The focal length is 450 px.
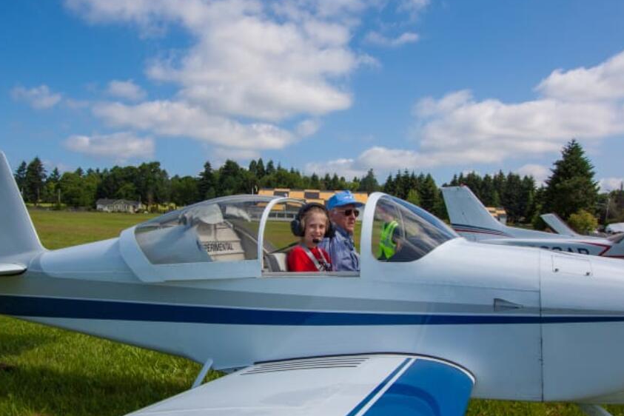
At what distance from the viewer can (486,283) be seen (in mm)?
2605

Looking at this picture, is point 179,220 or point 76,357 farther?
point 76,357

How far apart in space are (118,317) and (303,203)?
5.69 feet

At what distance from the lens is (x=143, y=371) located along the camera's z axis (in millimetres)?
4822

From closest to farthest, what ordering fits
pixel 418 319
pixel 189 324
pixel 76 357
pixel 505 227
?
1. pixel 418 319
2. pixel 189 324
3. pixel 76 357
4. pixel 505 227

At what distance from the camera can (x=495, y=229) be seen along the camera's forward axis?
15.3 m

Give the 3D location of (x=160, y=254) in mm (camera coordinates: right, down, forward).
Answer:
(-1128, 352, 3305)

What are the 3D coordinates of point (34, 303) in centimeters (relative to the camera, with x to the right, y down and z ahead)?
(-251, 87, 396)

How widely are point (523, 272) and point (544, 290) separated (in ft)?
0.47

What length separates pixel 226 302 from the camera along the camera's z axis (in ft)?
10.1

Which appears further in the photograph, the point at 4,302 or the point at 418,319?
the point at 4,302

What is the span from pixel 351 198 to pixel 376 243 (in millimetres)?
828

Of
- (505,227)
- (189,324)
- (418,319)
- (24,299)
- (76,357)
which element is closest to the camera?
(418,319)

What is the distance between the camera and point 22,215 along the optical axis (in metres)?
4.44

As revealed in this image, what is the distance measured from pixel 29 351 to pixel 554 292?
19.0 ft

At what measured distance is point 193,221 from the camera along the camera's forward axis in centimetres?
334

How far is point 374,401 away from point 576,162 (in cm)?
5622

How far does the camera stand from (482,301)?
2.58 metres

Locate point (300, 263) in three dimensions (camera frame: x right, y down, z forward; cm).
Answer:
(-8, 39, 305)

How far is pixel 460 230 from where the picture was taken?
52.2 feet

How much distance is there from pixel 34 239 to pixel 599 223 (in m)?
58.3

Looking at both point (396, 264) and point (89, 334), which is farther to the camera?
point (89, 334)

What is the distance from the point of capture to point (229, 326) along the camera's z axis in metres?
3.09
